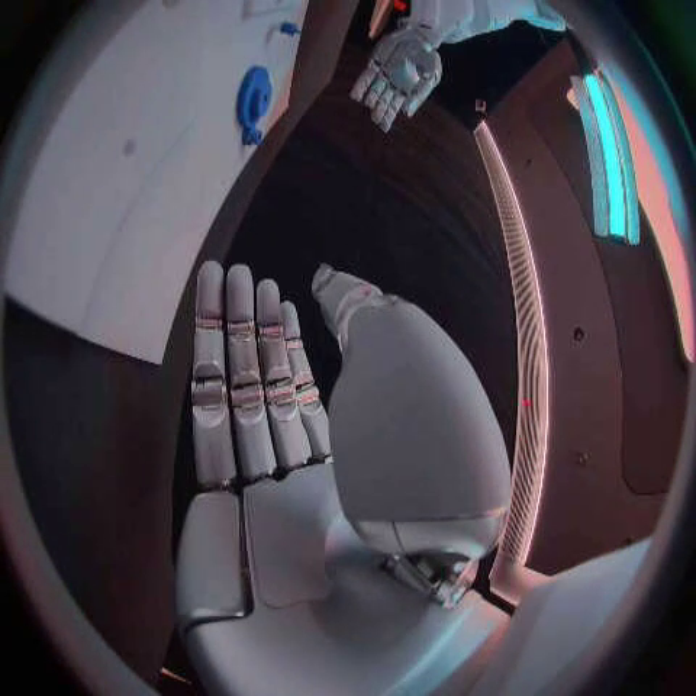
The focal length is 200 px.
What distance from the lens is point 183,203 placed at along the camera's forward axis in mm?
124

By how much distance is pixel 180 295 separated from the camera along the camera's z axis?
168 millimetres
